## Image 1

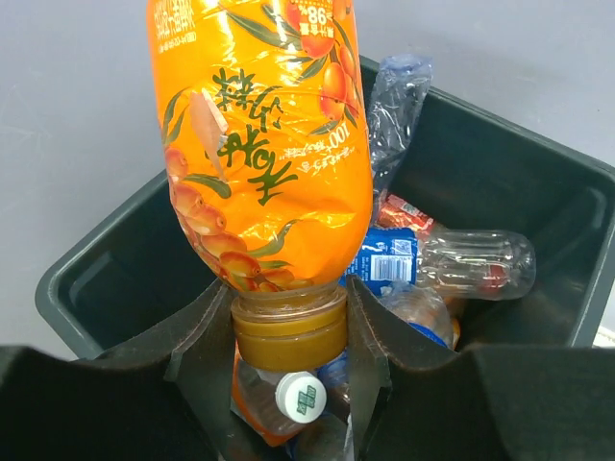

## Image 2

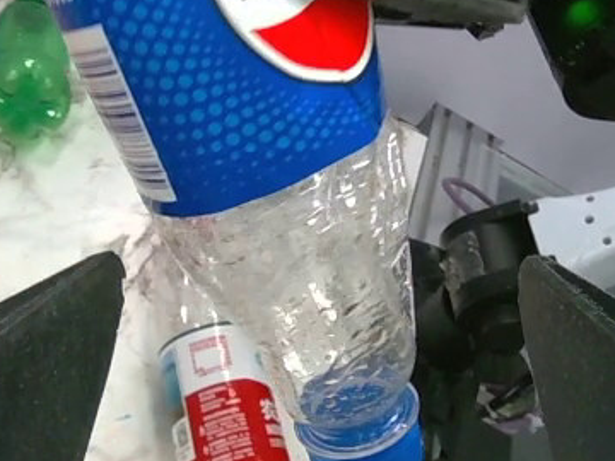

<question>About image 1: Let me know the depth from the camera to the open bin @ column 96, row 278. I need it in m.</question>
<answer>0.240</answer>
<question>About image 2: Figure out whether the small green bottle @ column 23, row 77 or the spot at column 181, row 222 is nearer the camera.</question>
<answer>spot at column 181, row 222</answer>
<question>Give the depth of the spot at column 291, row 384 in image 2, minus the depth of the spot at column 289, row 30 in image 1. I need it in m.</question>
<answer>0.053</answer>
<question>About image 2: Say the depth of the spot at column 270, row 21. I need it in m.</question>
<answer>0.114</answer>
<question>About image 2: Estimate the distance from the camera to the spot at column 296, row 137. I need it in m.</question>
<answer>0.121</answer>
